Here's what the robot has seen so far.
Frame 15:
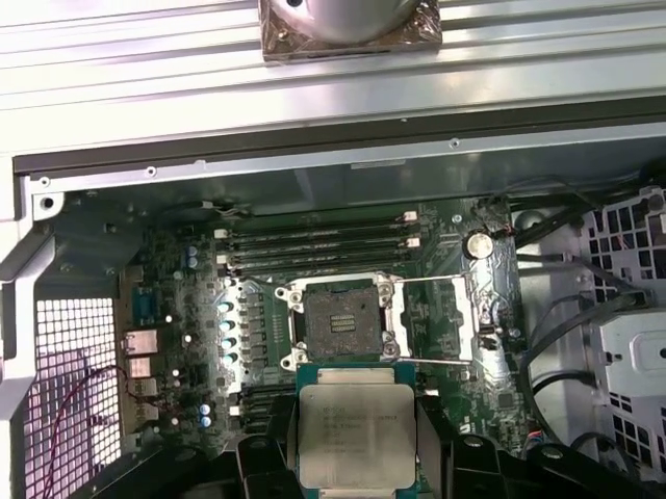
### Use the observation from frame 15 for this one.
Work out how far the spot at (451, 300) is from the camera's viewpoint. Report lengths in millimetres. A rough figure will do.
Approx. 327 mm.

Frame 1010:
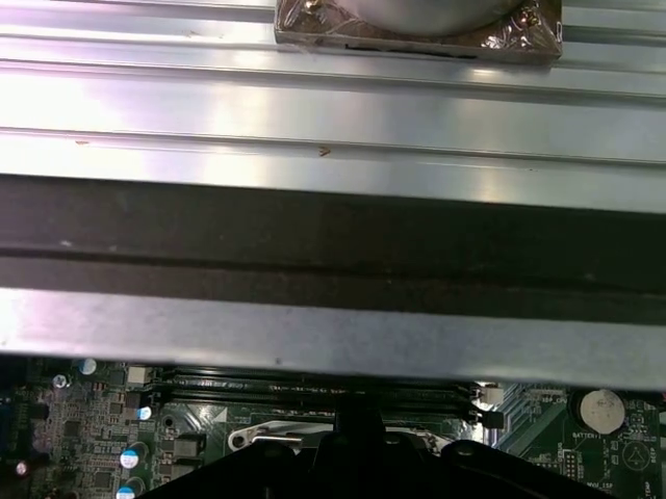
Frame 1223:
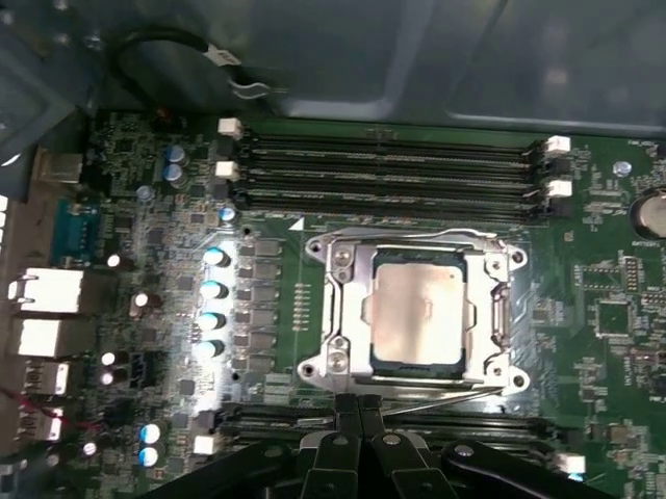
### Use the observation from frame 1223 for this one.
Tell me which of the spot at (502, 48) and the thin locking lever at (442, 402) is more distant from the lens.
The thin locking lever at (442, 402).

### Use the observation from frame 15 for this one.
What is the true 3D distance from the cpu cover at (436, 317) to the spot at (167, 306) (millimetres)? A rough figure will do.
Approx. 215 mm.

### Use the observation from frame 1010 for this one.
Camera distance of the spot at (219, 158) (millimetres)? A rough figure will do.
Approx. 228 mm.

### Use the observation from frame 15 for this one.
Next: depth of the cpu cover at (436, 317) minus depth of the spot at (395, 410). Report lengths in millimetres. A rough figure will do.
Approx. 171 mm.

